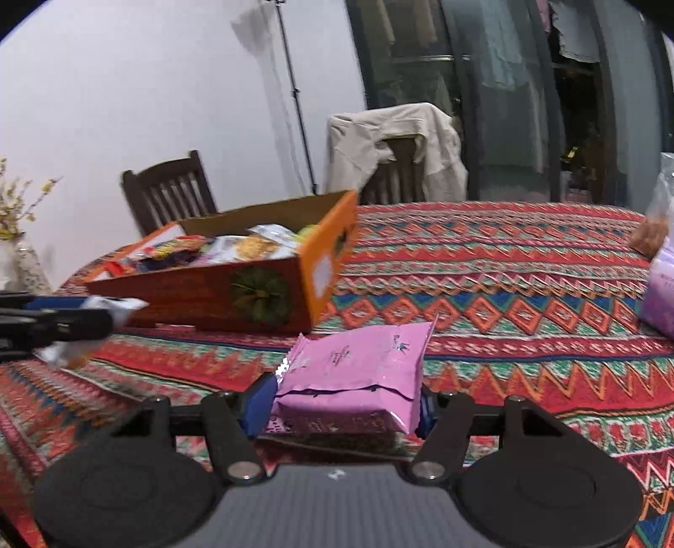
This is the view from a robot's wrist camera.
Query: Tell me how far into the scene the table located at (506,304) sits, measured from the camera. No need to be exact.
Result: ~24 cm
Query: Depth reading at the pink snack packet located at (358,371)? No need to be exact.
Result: ~12 cm
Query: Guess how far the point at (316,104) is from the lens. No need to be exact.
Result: ~155 cm
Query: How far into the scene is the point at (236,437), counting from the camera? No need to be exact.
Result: ~7 cm
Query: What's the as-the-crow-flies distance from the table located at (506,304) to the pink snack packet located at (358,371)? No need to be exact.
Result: ~18 cm
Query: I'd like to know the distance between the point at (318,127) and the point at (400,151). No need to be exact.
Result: ~81 cm
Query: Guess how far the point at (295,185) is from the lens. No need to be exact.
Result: ~188 cm
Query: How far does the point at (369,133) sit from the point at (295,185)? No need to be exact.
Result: ~93 cm
